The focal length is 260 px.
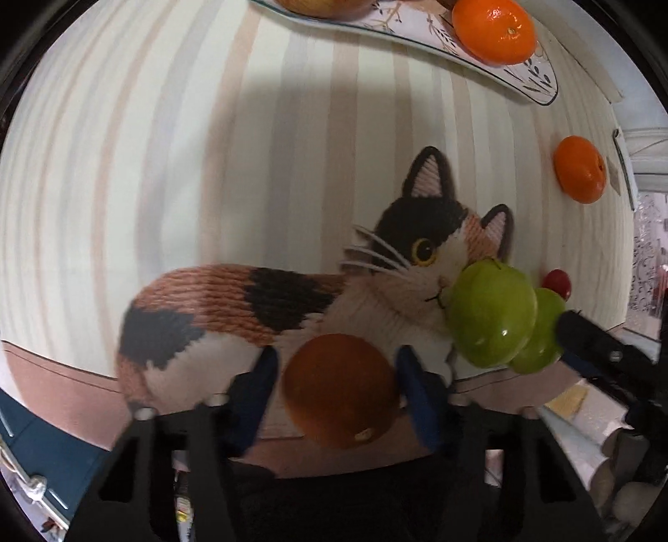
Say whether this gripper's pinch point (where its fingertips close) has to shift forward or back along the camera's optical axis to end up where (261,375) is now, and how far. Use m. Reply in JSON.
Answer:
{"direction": "back", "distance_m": 0.038}

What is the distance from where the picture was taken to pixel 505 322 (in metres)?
0.103

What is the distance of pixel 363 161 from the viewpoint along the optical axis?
0.122 metres

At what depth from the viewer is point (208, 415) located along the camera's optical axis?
66 mm

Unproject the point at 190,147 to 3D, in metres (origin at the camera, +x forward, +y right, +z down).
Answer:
(0.104, -0.075, -0.070)

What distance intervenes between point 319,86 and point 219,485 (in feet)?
0.559

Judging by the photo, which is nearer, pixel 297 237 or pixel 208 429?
pixel 208 429

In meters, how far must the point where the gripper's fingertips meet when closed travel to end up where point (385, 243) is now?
0.062

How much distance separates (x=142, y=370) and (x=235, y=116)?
0.156 metres

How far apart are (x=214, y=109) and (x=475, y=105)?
16.7 centimetres

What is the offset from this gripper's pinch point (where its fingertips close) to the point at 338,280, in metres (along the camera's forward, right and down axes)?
(0.000, 0.002, -0.036)

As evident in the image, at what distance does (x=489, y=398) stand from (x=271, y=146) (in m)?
0.240

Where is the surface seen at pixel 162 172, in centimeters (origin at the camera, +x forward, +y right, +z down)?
(10.3, -9.1, -5.8)

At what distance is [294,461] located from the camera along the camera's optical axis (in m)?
0.147

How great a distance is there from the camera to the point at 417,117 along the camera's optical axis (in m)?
0.122

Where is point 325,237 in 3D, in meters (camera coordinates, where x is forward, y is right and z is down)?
(0.126, -0.005, -0.022)

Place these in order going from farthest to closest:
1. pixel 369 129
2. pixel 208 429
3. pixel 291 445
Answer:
pixel 291 445
pixel 369 129
pixel 208 429

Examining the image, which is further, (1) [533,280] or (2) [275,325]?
(1) [533,280]

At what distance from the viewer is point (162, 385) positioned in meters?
0.122

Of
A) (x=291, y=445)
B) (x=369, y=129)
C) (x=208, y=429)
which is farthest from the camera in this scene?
(x=291, y=445)

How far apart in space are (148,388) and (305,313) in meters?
0.115

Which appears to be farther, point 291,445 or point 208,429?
point 291,445

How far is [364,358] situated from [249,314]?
6.2 centimetres

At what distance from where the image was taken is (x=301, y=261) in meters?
0.126

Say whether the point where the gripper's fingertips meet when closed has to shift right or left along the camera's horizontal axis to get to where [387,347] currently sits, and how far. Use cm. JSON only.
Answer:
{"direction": "right", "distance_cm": 3.0}

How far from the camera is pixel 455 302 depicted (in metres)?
0.124

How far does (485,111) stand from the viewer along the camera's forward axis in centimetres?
12.9
